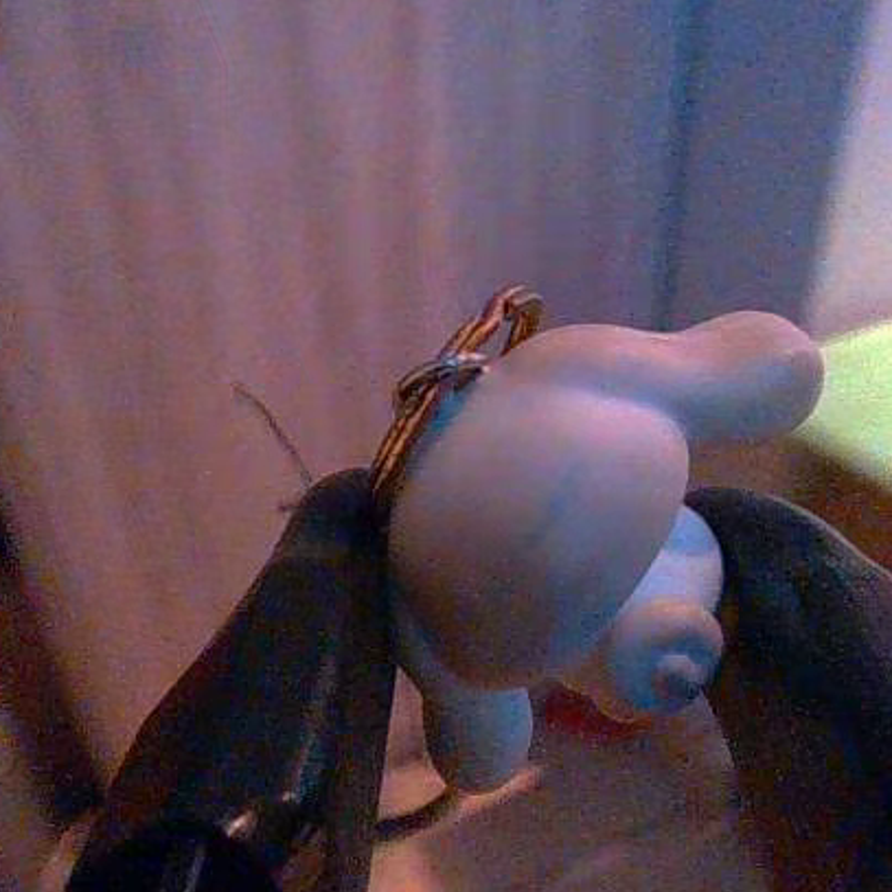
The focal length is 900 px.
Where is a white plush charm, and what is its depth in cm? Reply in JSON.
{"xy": [551, 553], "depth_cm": 7.4}
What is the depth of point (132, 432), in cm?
59.0
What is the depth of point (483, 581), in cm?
7.6
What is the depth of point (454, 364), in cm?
7.9
